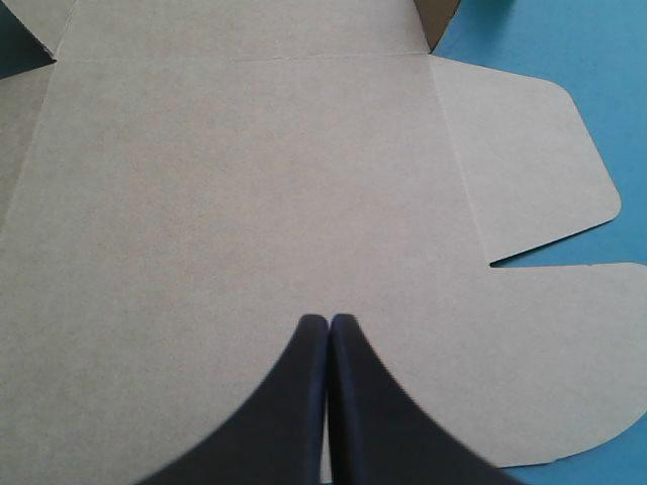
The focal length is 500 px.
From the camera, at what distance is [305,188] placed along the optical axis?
0.310 meters

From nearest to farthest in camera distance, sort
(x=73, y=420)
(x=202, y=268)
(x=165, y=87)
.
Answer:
(x=73, y=420) < (x=202, y=268) < (x=165, y=87)

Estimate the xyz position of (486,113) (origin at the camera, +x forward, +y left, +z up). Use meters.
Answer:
(0.354, -0.116, 0.074)

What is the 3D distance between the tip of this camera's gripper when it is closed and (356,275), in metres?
0.157

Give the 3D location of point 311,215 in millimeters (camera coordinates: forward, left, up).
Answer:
(299, 6, 2)

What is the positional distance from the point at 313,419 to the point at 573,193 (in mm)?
294

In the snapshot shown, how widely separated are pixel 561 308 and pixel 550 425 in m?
0.064

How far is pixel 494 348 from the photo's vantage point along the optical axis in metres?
0.259

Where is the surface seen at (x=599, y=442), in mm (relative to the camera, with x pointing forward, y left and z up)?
(237, -131, -105)

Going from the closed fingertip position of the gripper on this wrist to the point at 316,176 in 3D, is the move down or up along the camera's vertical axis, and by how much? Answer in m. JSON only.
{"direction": "up", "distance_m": 0.059}

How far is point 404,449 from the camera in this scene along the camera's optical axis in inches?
2.67

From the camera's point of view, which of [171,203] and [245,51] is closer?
[171,203]

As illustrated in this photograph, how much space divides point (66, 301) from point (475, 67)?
318 millimetres

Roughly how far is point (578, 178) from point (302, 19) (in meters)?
0.239

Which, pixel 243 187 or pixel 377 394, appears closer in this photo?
pixel 377 394

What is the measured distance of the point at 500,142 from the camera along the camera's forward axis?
1.112ft

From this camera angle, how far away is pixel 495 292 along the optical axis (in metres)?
0.277

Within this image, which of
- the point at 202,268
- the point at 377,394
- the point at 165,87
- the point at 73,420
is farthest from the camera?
the point at 165,87

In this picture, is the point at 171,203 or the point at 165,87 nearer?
the point at 171,203

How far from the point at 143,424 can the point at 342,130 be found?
0.693ft

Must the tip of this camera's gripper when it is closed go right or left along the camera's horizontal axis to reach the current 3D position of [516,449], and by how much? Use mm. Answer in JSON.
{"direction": "right", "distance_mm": 88}

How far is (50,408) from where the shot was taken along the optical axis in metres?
0.233

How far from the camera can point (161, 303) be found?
0.867 ft

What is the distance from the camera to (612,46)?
0.401 m

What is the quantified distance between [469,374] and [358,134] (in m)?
0.167

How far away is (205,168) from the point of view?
1.034ft

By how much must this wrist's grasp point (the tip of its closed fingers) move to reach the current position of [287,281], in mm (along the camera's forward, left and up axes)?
(152, 20, -2)
